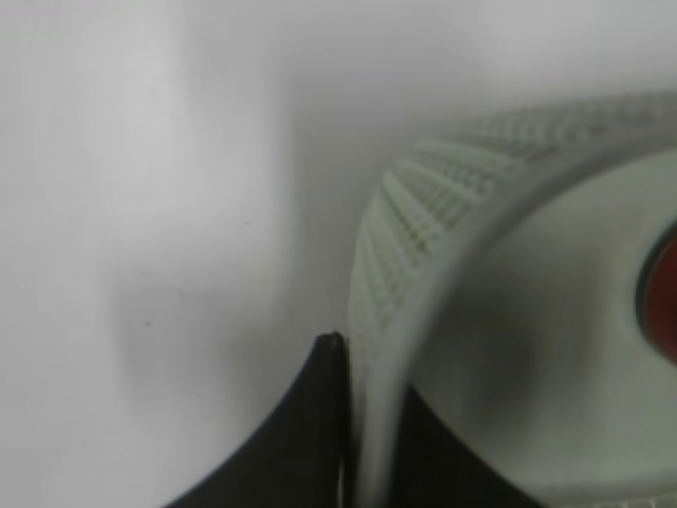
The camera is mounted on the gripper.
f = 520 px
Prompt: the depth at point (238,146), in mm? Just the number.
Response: 142

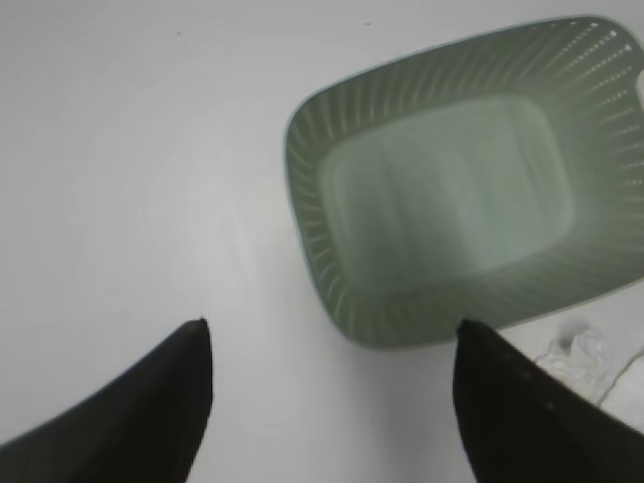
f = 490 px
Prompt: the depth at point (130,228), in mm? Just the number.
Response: 336

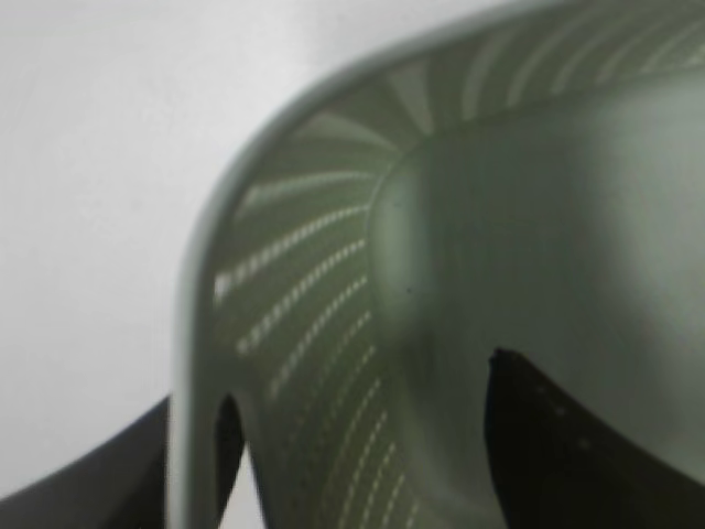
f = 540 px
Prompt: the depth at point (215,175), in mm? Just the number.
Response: 149

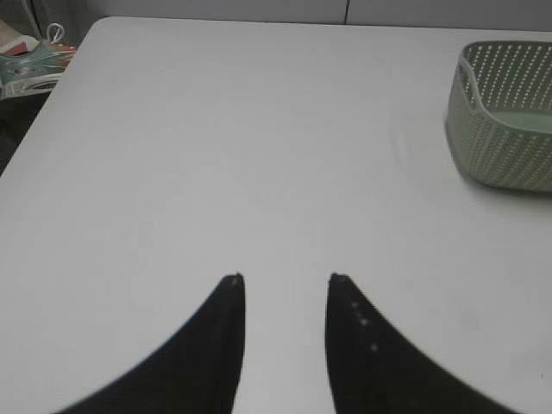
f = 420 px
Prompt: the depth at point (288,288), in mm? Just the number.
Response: 375

